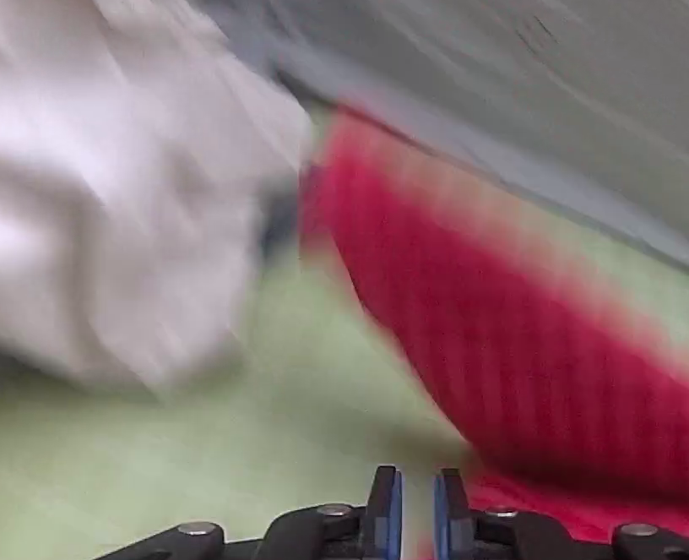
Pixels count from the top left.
The picture puts point [246, 508] at a depth of 0.317 m.
Of point [603, 130] and point [232, 487], the shallower in depth is point [232, 487].
Looking through the camera, point [654, 23] is about 0.410 m away.
The depth at point [523, 41] is 0.481 m.
Seen from the camera, point [51, 20] lies at a depth of 0.268 m.
Seen from the camera, point [213, 47] lies at a depth of 0.382 m.
Going straight from point [523, 41] to point [654, 23] covers 0.113 m.
